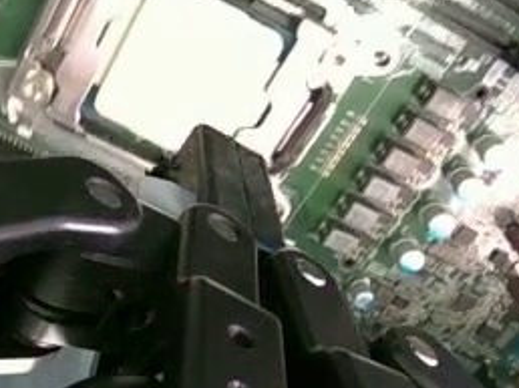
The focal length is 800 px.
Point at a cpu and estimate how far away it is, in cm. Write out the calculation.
Position in the image: (192, 61)
Edge pixels: (151, 141), (228, 2)
Span in the image = sqrt((228 - 151)**2 + (141 - 2)**2) = 159 px
Real span ~ 4.4 cm
Depth = focal length * real span / span in the image = 800 * 4.4 / 159 = 22.1 cm
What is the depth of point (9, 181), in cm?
10.4
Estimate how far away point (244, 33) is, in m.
0.209
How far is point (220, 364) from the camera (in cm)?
8.5
